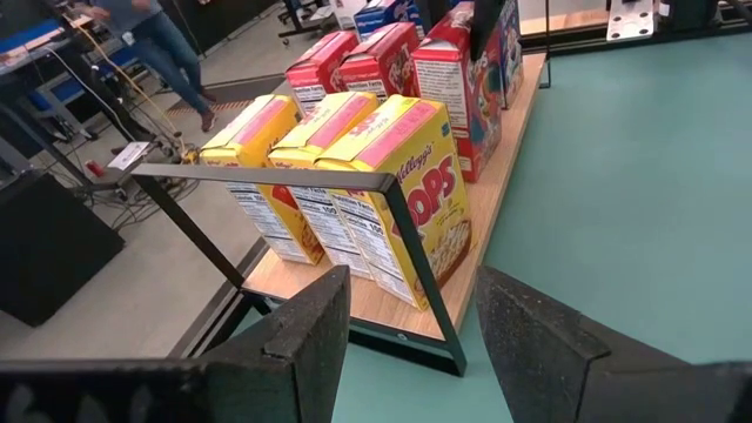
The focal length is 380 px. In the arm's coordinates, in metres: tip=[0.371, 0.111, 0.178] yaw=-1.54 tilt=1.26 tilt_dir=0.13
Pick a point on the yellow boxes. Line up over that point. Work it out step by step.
Yellow boxes: pixel (408, 221)
Spot straight below the gripper: below the image
Gap right in the image ≈ -0.005 m
Gap up in the image ≈ 0.055 m
Image right, in the arm's axes = (cos(yaw), sin(yaw)) = (cos(-1.54), sin(-1.54)) = (0.031, -1.000)
Image up, in the arm's axes = (-sin(yaw), cos(yaw)) = (1.000, 0.031)
Move = gap right · image right + gap up · image up = -0.005 · (0.031, -1.000) + 0.055 · (1.000, 0.031) = (0.055, 0.007) m
Target = tip + move = (0.371, 0.111) + (0.055, 0.007) = (0.426, 0.118) m
Length of the move = √(0.055² + 0.007²) = 0.055 m
Lined up to begin with (within 0.02 m)? 0.055 ≥ 0.02, so no
